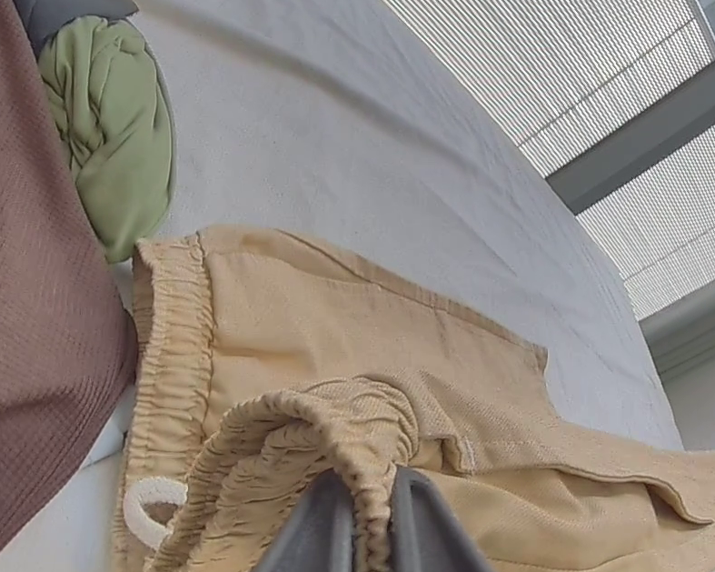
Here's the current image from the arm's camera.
Of the spot at (x=684, y=292) and the spot at (x=334, y=258), the shallower in depth is the spot at (x=334, y=258).
As the crow flies, the spot at (x=331, y=105) to the spot at (x=315, y=286) is 25 centimeters.
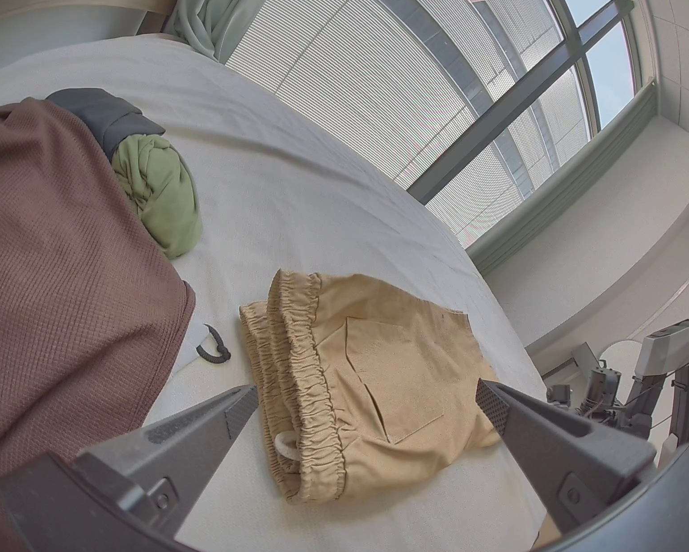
Of the spot at (x=453, y=336) and the spot at (x=491, y=100), the shallower in depth is the spot at (x=453, y=336).
As the crow flies, the spot at (x=237, y=303) to the spot at (x=570, y=279) is 222 centimeters.
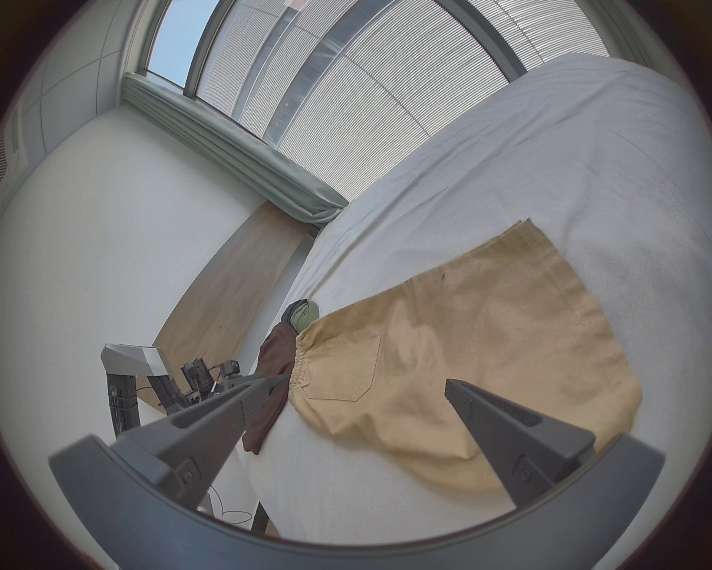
Of the spot at (x=260, y=261) and the spot at (x=515, y=389), the shallower in depth is the spot at (x=515, y=389).
As the crow flies, the spot at (x=515, y=389) to the spot at (x=448, y=416) is 6 centimeters.
